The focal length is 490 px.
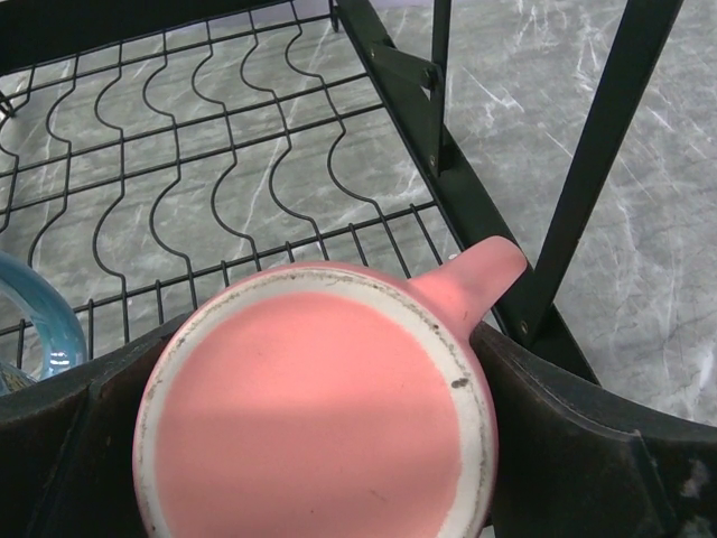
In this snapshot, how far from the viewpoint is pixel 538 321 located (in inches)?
7.47

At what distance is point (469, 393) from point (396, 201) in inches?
8.79

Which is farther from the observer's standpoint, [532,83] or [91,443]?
[532,83]

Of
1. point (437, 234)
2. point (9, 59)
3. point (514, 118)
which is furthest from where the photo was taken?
point (9, 59)

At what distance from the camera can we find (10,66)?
14.82 inches

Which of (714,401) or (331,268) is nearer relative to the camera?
(331,268)

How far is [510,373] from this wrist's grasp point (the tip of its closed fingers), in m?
0.060

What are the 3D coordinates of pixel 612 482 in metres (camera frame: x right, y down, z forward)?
(0.034, 0.028, 0.065)

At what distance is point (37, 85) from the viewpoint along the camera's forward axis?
40.0 centimetres

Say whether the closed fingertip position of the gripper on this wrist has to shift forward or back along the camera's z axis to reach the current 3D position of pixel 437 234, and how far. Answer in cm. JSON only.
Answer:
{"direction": "forward", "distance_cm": 13.5}

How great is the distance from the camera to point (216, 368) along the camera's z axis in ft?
0.292

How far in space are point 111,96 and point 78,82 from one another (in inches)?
1.72

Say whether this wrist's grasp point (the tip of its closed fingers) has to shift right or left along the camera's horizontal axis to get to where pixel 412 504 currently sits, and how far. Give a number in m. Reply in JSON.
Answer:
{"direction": "right", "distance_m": 0.018}

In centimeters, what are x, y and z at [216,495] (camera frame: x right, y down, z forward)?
(-2.5, 4.0, 8.5)

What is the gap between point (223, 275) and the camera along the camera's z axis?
0.280 metres

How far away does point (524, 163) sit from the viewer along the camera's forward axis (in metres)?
0.313

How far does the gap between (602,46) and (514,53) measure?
66mm

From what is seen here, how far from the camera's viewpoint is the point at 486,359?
122mm

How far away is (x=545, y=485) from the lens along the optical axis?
0.088 metres

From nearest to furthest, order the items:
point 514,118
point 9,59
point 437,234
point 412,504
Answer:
point 412,504
point 437,234
point 514,118
point 9,59

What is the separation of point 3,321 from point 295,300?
0.883ft

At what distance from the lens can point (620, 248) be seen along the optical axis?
0.893 feet

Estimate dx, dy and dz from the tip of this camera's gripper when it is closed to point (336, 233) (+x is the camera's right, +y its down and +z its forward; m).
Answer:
(-0.005, -0.039, 0.139)

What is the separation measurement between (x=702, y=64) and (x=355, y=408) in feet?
1.324

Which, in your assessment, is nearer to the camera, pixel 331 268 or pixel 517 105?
pixel 331 268

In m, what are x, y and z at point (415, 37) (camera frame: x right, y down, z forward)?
(0.046, -0.190, 0.399)

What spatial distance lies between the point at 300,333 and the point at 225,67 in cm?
36.0
